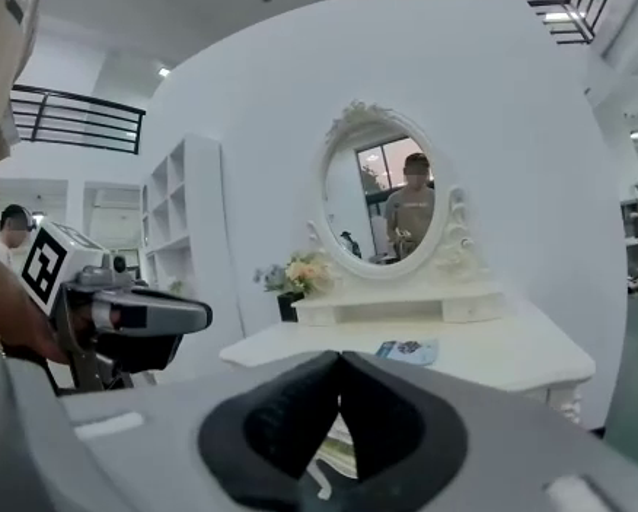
Depth comparison between the point at (191, 95) and the point at (452, 366): which is farther? The point at (191, 95).
How far into the scene is the table at pixel (485, 346), counting from the camera? 41.6 cm.
What's the camera's distance to the point at (306, 89)? 96.4 cm.
Distance from the table at pixel (485, 346) to the point at (417, 64)? 103.9 cm.
Estimate the distance between the camera and the point at (443, 161). 67.6 cm.
Under 71 cm from the camera, the point at (308, 245)? Yes or no? No.
Depth estimate for the point at (369, 261), please. 88.6 cm.
